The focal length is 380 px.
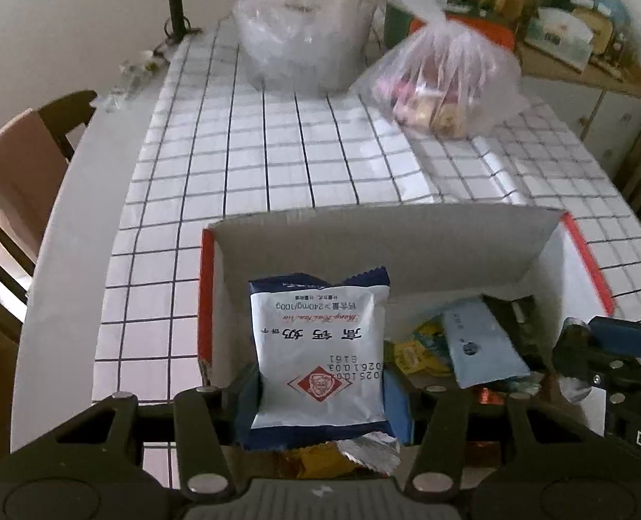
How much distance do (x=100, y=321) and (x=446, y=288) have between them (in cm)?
32.6

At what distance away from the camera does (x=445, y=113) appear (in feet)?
1.512

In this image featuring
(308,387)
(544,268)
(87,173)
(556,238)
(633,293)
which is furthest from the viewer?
(87,173)

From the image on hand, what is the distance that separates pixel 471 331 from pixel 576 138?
1.577 ft

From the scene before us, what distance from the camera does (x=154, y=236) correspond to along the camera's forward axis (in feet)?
1.232

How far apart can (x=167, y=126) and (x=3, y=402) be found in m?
1.222

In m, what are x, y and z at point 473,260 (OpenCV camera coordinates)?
(0.130, -0.001, 0.308)

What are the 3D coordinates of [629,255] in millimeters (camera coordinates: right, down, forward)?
(403, -12, 380)

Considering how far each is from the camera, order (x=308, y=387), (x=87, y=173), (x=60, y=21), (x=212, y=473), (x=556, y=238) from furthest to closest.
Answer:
(x=60, y=21) > (x=87, y=173) > (x=556, y=238) > (x=308, y=387) > (x=212, y=473)

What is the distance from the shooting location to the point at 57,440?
0.204 feet

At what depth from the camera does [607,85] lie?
2.213 ft

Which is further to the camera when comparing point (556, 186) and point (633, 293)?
point (556, 186)

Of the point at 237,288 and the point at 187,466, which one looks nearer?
the point at 187,466

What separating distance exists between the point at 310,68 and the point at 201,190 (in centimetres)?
24.4

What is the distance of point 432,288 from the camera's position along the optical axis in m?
0.335

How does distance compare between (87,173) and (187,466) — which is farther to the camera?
(87,173)

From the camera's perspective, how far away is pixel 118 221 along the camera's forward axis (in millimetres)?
391

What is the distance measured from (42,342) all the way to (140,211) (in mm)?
181

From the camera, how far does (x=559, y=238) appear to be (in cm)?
27.5

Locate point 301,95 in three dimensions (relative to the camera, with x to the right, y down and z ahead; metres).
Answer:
(-0.029, -0.249, 0.540)

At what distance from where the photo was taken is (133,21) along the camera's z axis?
2.185ft

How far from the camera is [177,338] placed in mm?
310

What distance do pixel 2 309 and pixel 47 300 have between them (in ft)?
0.983
